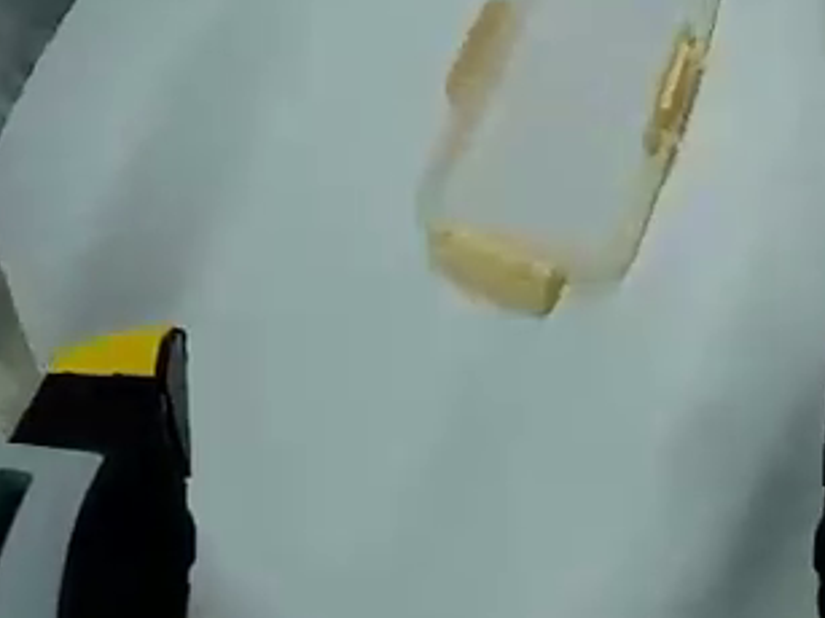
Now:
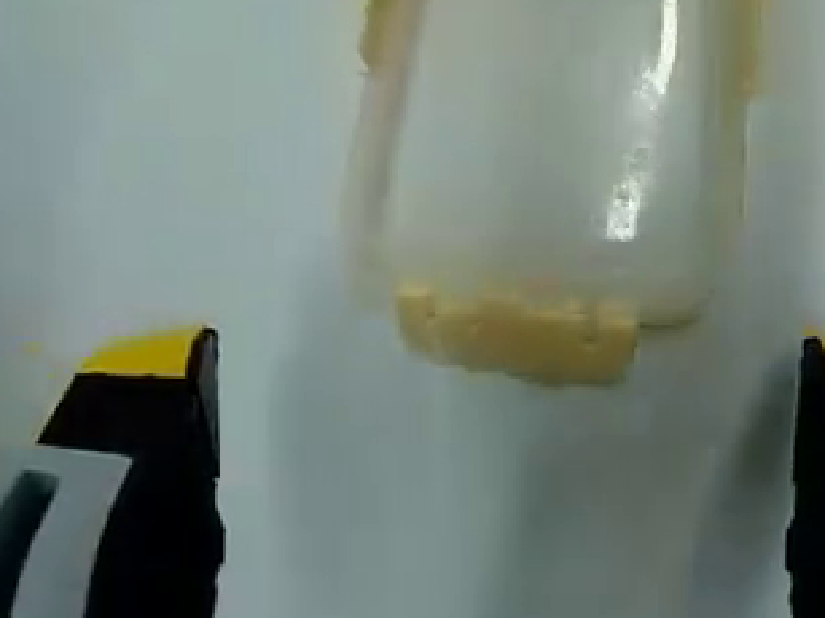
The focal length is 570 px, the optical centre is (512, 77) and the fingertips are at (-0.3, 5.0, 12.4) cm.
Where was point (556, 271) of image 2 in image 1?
[528, 234]
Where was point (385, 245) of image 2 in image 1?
[438, 207]
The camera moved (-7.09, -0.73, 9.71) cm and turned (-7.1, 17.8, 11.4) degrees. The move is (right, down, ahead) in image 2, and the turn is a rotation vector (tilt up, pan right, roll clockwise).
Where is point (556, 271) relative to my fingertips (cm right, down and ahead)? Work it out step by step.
In image 1: (528, 234)
Lens distortion: small
With the camera's turn undone = (528, 234) rotated by (7.1, -17.8, -11.4) degrees = (374, 175)
Disparity in x = 374 - 556 = -182 px
Pixels from centre = 374 - 512 = -138 px
Depth = (focal length × move right - pixels from centre × move ahead) / disparity = (570 × (-7.09) - (-138) × 9.71) / (-182) = (-4041.3 - (-1339.98)) / (-182) = -2701.32 / (-182) = 14.8 cm
Right of the camera ≈ 1.2 cm
Down from the camera ≈ 5.3 cm
From the fingertips = (right, down, depth) - fingertips = (1.2, 5.3, 14.8) - (-0.3, 5.0, 12.4) = (1.5, 0.3, 2.4) cm
Between the fingers? no
